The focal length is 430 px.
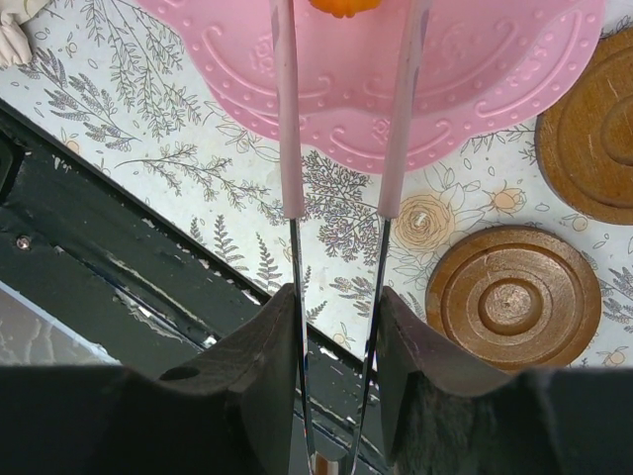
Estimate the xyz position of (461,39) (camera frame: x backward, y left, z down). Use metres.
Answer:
(-0.147, -0.051, -0.069)

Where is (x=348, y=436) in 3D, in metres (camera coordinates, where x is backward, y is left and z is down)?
(-0.331, -0.025, 0.156)

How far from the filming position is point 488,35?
0.143 m

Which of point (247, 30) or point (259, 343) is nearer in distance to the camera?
point (259, 343)

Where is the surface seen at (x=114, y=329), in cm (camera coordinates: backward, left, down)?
(-34.4, 15.9, 7.2)

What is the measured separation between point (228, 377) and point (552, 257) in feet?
0.809

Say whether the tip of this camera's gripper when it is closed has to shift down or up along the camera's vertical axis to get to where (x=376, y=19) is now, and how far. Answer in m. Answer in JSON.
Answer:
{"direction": "up", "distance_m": 0.100}

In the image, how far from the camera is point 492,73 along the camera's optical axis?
0.463ft

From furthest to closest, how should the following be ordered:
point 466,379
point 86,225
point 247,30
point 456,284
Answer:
point 86,225 → point 456,284 → point 247,30 → point 466,379

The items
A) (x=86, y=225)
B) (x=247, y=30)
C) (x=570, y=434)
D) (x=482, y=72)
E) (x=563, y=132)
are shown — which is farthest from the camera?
(x=86, y=225)

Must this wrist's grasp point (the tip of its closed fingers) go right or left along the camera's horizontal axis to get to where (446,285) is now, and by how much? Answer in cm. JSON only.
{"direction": "right", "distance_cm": 7.8}

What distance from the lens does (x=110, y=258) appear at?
1.087ft

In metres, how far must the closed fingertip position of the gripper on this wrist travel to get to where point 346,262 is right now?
0.147

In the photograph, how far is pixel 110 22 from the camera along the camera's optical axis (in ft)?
0.935

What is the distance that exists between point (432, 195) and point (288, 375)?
19.7 cm

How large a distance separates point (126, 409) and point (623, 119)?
28.7cm

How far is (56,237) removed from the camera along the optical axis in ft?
1.096

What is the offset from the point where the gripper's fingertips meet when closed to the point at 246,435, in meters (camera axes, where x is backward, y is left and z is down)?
(0.088, 0.018, 0.008)

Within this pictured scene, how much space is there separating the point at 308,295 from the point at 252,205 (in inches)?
2.93

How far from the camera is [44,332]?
360mm

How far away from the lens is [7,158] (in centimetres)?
31.7

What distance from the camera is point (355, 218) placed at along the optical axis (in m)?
0.286

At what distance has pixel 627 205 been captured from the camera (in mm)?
241

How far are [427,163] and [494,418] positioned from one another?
22.0 cm

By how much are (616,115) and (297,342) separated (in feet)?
0.757

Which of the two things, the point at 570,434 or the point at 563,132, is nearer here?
the point at 570,434

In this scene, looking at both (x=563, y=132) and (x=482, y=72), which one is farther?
(x=563, y=132)
